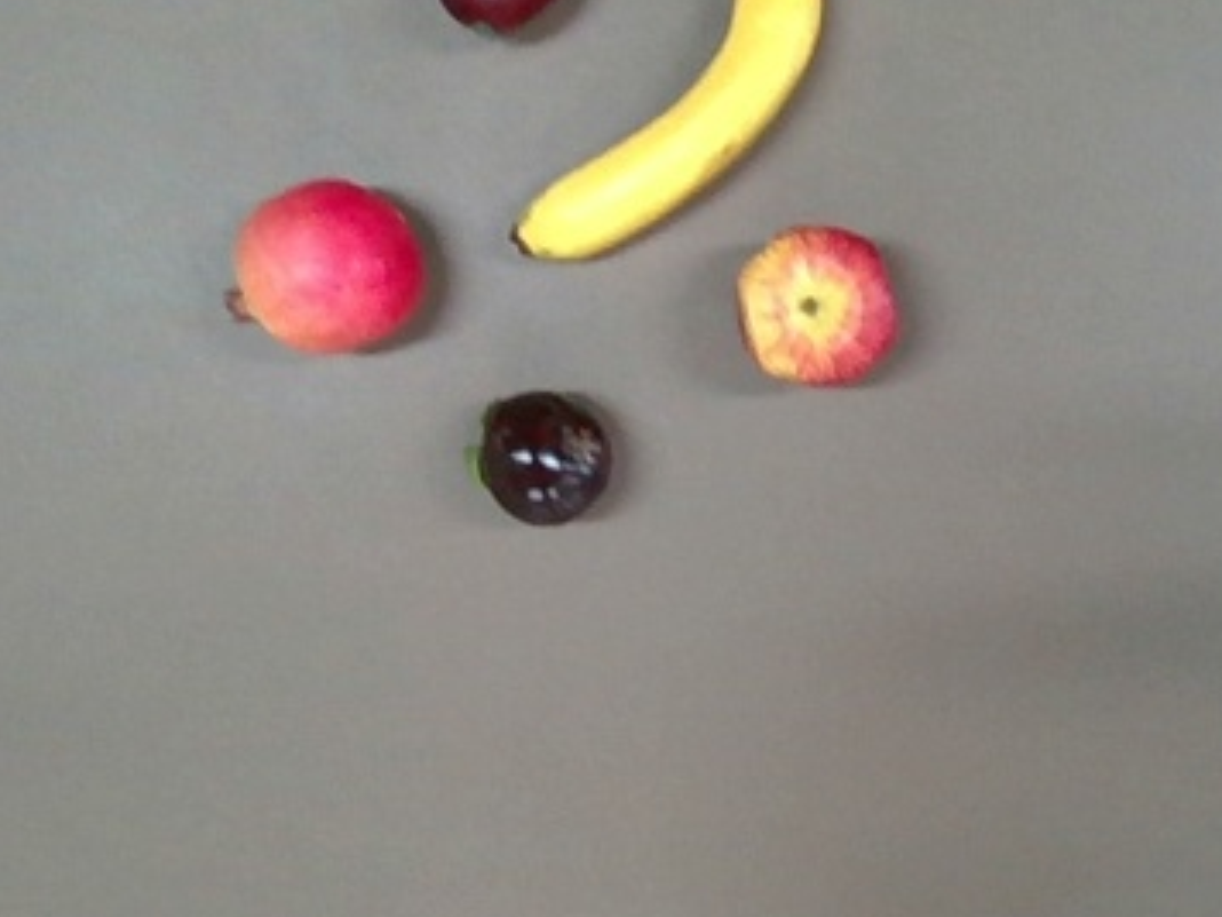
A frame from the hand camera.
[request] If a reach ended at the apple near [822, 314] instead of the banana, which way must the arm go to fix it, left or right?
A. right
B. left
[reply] B
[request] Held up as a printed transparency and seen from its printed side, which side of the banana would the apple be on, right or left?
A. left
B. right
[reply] B
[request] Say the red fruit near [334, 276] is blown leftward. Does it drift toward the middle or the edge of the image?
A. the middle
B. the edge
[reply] B
